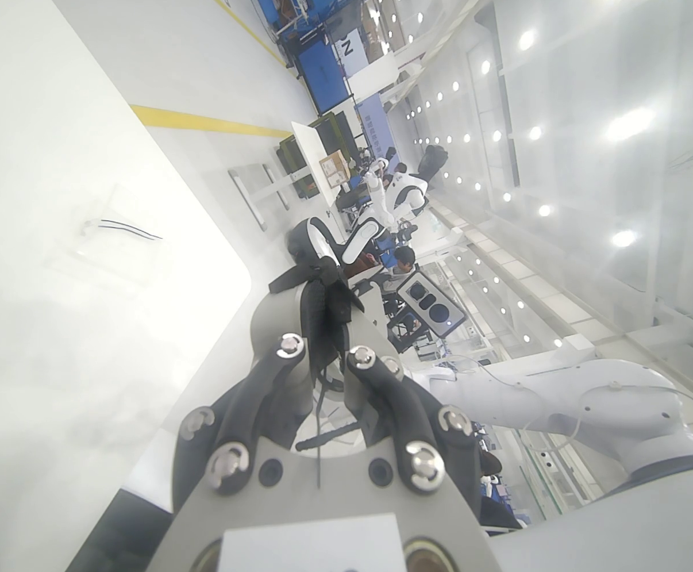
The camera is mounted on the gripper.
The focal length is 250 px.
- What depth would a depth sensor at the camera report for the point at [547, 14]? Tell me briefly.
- Maybe 12.5 ft.
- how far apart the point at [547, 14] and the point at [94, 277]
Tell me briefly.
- ~19.8 ft
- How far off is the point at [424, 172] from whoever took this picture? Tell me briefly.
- Roughly 7.1 ft from the viewpoint.
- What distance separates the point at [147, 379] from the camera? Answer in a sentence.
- It's 1.0 ft away.
